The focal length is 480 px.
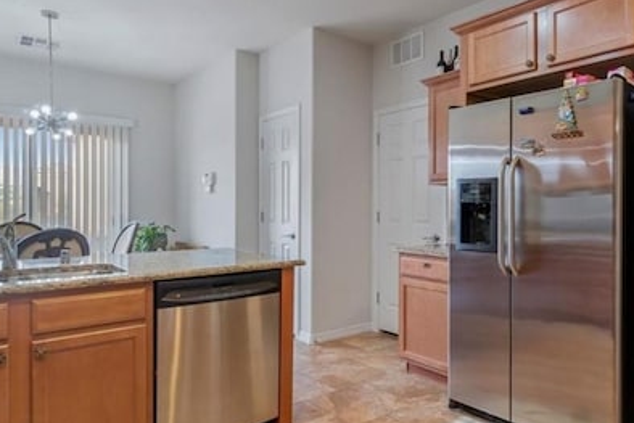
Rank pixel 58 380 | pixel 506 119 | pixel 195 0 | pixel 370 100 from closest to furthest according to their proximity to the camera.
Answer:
pixel 58 380
pixel 506 119
pixel 195 0
pixel 370 100

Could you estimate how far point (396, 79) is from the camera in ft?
14.3

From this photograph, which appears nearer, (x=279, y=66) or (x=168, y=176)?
(x=279, y=66)

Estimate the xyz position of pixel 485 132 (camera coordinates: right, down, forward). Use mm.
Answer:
(929, -434, 2552)

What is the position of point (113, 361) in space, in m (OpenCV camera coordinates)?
(-0.83, 0.62, 2.08)

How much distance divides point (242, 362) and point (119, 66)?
4.45m

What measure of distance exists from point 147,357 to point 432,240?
8.11ft

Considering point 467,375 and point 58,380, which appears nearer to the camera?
point 58,380

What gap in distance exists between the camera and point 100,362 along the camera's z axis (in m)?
2.05

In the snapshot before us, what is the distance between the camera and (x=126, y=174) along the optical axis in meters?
6.06

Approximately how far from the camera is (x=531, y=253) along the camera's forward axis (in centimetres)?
232

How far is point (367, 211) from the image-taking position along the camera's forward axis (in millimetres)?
4563

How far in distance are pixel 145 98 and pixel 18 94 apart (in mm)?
1307

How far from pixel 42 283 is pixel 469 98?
8.07ft

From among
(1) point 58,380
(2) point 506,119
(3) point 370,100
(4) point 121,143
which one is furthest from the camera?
(4) point 121,143

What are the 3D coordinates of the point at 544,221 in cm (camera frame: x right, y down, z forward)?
(113, 5, 227)

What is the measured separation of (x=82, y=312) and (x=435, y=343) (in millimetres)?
2165

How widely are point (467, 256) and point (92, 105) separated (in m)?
4.93

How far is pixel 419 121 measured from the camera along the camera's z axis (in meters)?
4.11

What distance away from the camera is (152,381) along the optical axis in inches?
85.4

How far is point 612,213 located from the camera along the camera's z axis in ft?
6.67

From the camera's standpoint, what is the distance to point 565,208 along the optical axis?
219cm

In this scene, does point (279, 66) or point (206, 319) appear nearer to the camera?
point (206, 319)
